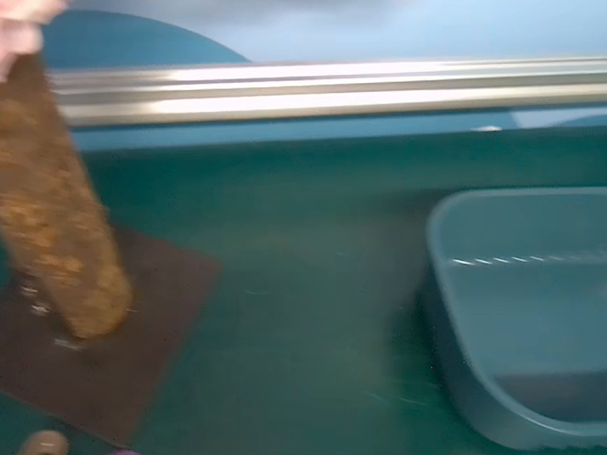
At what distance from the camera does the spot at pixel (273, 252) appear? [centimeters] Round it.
37 cm.

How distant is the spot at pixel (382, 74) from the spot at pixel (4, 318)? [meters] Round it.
0.34 m.

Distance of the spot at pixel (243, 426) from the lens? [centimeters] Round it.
29 cm.

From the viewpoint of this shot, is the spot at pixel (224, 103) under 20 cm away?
No.

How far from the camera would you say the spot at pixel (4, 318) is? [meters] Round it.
0.32 m.

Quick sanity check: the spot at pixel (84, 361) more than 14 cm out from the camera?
Yes.

